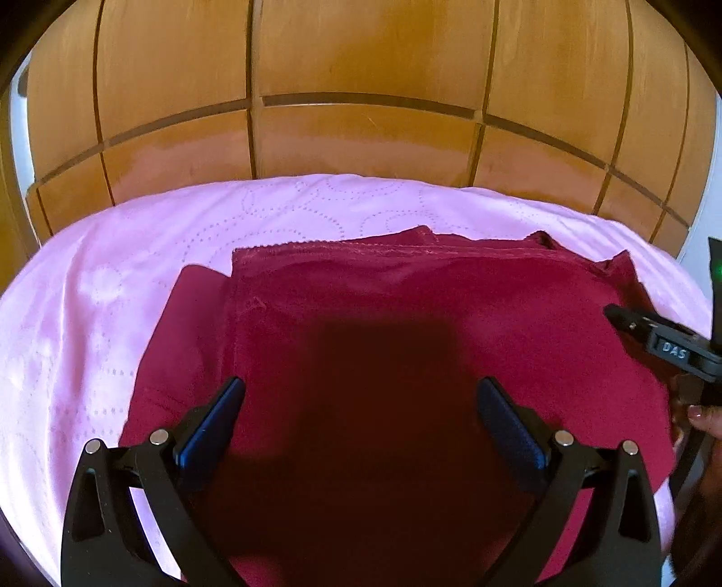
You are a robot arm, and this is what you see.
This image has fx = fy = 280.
### What's the z-distance of the point at column 549, row 362 from the camera? Round it. Tell me briefly.
Depth: 14 centimeters.

### From this vantage point, how far off is the point at column 157, row 282? Round it. Answer in a sentence.
It's about 20 centimeters away.

### Say the depth of the point at column 296, row 411. Round it. Tell me briefly.
Approximately 12 centimeters.

### Give me the range from the camera to the point at column 341, row 349. Round it. Answer in a sentence.
It's about 14 centimeters away.

### Compute the depth of the point at column 411, row 119 in camera coordinates. Round it. Tell me briefly.
Estimated at 38 centimeters.

### Which is nearer to us in this shot, the point at column 543, row 142 or the point at column 231, row 372? Answer in a sentence.
The point at column 231, row 372 sits closer.

### How far apart, point to point, are the point at column 411, row 119 and the point at column 549, row 362? Round it. Answer in a sentence.
It's about 41 centimeters.

### The point at column 543, row 142 to the point at column 341, row 349, how far? Round it. Answer in a sentence.
It comes to 55 centimeters.

